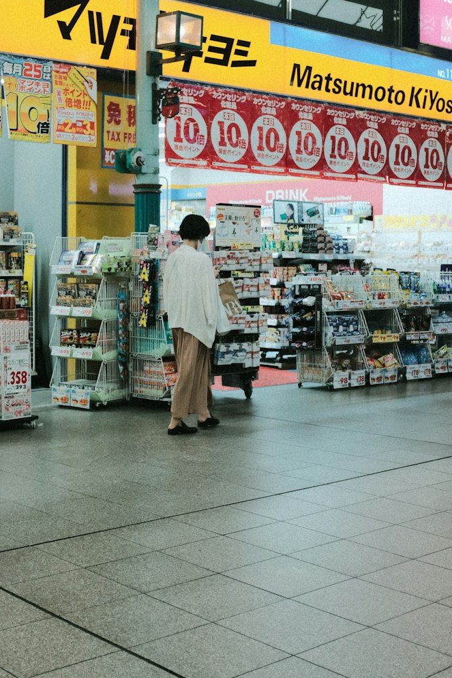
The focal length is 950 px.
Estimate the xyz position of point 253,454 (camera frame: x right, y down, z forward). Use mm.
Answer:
(205, 872, 7197)

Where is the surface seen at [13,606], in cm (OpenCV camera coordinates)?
(-89, 112, 397)

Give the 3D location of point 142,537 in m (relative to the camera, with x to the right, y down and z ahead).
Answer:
(-0.44, 1.04, 5.00)

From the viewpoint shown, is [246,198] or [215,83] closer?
[215,83]

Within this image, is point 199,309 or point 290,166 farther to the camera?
point 290,166

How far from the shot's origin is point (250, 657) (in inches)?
139

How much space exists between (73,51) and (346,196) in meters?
7.40

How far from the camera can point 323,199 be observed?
16365 mm

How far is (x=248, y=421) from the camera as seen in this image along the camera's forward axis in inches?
343

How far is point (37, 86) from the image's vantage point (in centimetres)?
924

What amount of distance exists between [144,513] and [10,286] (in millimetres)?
5516

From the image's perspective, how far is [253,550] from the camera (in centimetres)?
480

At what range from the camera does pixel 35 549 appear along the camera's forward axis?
4.76 meters

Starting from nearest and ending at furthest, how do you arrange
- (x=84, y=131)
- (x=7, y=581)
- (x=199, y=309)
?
(x=7, y=581), (x=199, y=309), (x=84, y=131)

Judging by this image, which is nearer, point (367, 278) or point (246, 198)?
point (367, 278)

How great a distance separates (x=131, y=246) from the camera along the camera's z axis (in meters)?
9.44

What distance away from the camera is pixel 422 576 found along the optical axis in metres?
4.46

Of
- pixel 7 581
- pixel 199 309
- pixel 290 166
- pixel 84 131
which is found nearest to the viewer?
pixel 7 581

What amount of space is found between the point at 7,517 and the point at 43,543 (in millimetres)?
564

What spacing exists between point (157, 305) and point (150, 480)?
3.14 m

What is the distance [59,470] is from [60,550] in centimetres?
184

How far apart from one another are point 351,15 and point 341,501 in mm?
9145

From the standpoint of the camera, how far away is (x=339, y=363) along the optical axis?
10958 millimetres
